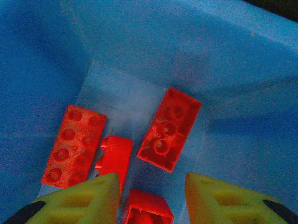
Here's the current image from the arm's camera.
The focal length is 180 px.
the red brick seen at <146, 210> z-depth ... 4.8 in
distance from camera to pixel <12, 81> ... 3.3 in
deeper object, pixel <84, 28> vs pixel <253, 55> ... Pixel <84, 28>
nearest to cam (pixel <175, 186>|pixel <202, 15>) ... Pixel <202, 15>
pixel <76, 191> z distance from camera ... 2.8 in
distance camera to pixel <122, 174> ... 5.3 in
